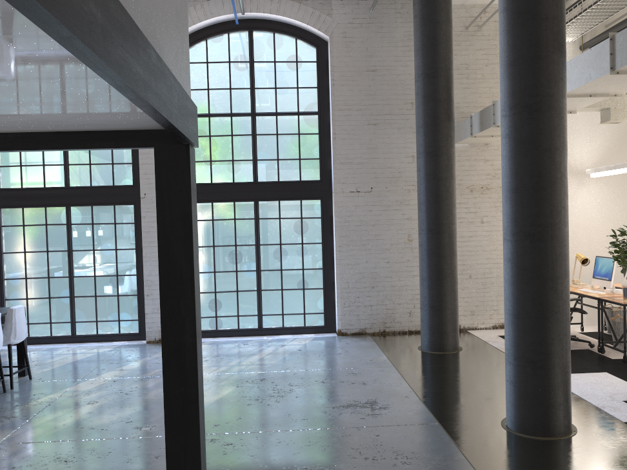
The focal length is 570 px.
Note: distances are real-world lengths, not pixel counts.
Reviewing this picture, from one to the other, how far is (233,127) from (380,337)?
161 inches

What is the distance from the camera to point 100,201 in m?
9.14

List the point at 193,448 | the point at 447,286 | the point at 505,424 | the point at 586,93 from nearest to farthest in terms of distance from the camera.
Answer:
the point at 193,448 < the point at 505,424 < the point at 586,93 < the point at 447,286

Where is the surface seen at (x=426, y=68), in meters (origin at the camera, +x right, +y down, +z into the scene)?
(1.52, -2.24, 7.73)

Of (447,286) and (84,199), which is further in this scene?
(84,199)

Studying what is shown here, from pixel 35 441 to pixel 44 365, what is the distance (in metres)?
3.00

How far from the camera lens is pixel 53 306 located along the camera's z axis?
9191 mm

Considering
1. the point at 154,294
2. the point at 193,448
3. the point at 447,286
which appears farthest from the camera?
the point at 154,294

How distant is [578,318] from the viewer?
9.34 m

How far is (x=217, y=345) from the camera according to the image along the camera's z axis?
8.68 m

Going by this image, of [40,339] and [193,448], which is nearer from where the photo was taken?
[193,448]

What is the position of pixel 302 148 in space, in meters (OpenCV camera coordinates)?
(-0.19, -1.41, 9.36)

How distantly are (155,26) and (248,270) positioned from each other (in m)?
7.52

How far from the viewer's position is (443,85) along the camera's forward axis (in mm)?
7703

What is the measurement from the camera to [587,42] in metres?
9.01

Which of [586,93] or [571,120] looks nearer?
[586,93]

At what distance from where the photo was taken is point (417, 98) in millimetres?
7876

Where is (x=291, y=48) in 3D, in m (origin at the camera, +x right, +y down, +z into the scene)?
(-0.35, -3.04, 9.32)

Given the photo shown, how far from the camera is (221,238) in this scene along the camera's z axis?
30.6 ft

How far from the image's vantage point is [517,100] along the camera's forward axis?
4721 millimetres

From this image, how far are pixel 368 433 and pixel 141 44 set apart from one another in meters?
4.08

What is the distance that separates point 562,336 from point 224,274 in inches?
229

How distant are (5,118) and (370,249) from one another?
7.20 m
